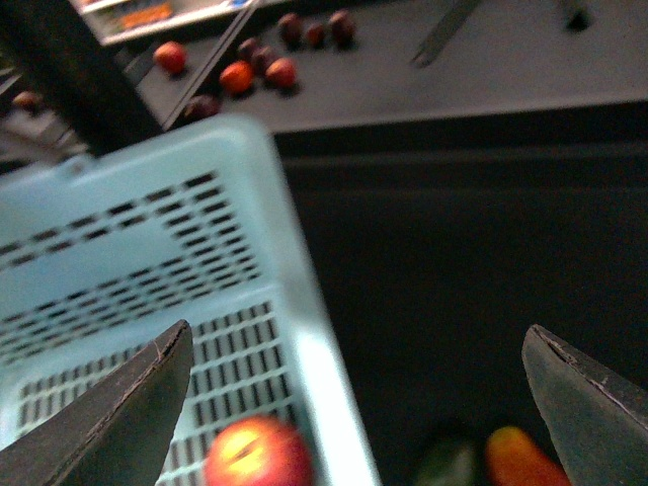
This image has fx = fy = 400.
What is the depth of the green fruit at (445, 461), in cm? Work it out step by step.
Physical size ≈ 5.9 cm
Edges: (422, 461), (479, 461)
Size in pixels = 479 - 422 = 57 px
Distance = focal length * physical size / size in pixels = 400 * 5.9 / 57 = 41.4 cm
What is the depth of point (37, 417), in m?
0.36
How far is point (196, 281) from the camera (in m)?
0.37
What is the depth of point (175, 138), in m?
0.27
